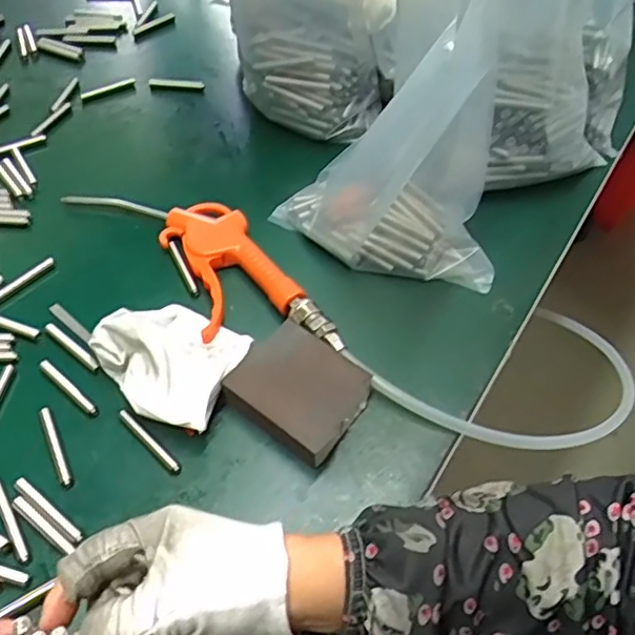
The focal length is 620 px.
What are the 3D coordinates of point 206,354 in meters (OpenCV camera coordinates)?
(-0.074, 0.025, 0.412)

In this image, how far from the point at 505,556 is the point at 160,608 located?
0.527 ft

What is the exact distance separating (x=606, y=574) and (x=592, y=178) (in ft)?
1.323

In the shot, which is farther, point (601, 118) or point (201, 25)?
point (201, 25)

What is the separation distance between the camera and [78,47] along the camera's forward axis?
697 millimetres

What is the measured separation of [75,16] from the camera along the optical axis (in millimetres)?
744

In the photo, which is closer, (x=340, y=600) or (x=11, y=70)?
(x=340, y=600)

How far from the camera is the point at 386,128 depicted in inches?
15.51

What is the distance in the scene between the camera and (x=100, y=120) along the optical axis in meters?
0.627

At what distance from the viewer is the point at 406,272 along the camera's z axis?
0.492 m

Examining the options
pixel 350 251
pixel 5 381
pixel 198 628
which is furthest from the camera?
pixel 350 251

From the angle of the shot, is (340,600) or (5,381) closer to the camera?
(340,600)

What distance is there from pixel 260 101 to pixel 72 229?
0.212 metres

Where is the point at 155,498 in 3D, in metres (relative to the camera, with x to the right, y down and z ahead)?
(-0.100, 0.112, 0.380)

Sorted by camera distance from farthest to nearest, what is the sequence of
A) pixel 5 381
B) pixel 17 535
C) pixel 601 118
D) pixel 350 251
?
pixel 601 118 → pixel 350 251 → pixel 5 381 → pixel 17 535

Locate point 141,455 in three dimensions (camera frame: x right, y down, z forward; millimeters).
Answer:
(-114, 89, 398)

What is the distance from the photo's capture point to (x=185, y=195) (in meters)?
0.555

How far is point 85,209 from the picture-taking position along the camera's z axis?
21.36 inches

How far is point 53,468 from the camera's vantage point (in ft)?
1.280

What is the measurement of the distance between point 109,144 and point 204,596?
1.532ft

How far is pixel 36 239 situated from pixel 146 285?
0.370ft

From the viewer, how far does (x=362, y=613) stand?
0.291 m
